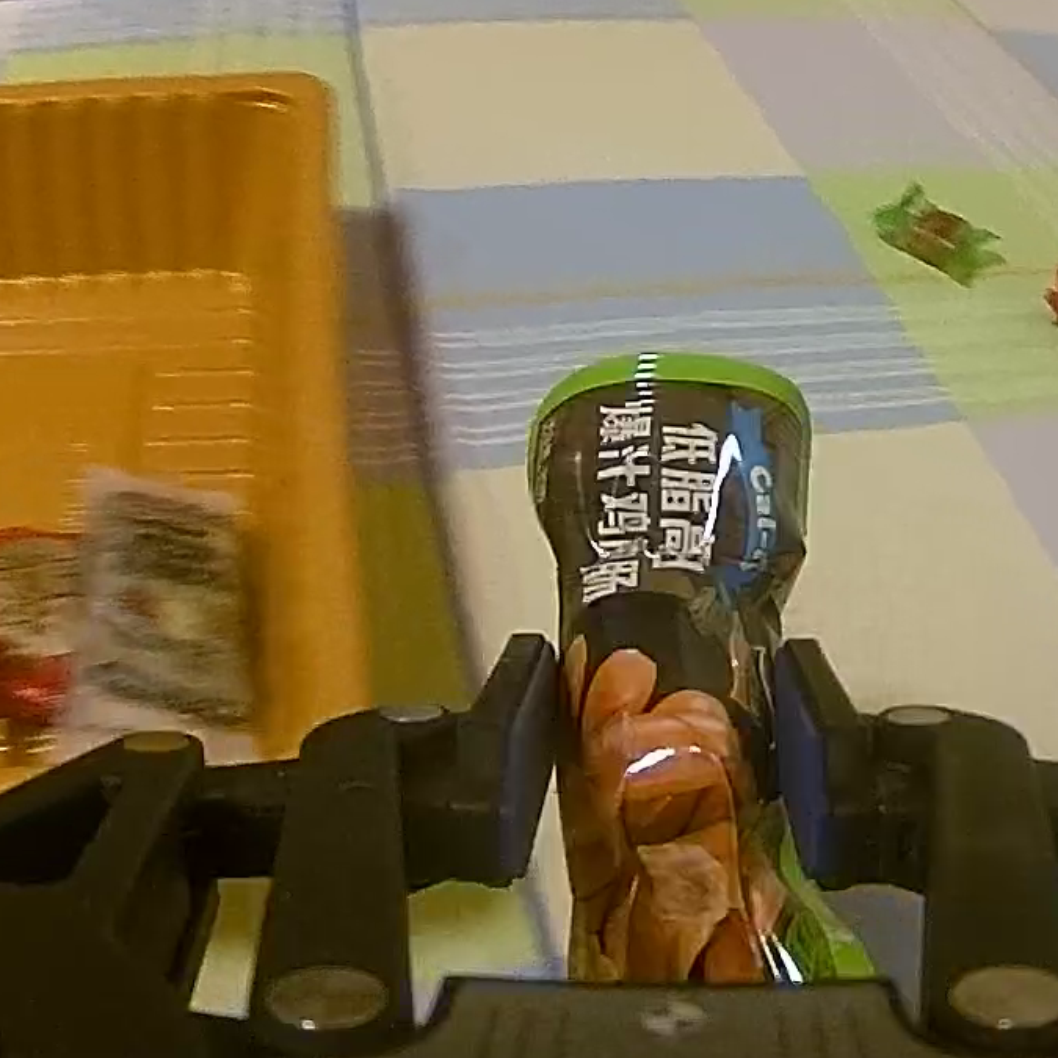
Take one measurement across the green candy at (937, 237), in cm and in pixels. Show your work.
Actual size ≈ 4.9 cm
Opposite edges: (885, 203), (987, 270)
Size in pixels = sqrt((987 - 885)^2 + (270 - 203)^2) = 122 px
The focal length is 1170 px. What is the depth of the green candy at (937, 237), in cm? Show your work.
Distance = focal length * actual size / size in pixels = 1170 * 4.9 / 122 = 47.0 cm
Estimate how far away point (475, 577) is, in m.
0.312
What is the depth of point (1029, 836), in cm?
7.9
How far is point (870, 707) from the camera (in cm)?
29.5
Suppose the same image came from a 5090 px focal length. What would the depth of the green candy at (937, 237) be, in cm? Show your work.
Distance = focal length * actual size / size in pixels = 5090 * 4.9 / 122 = 204.4 cm
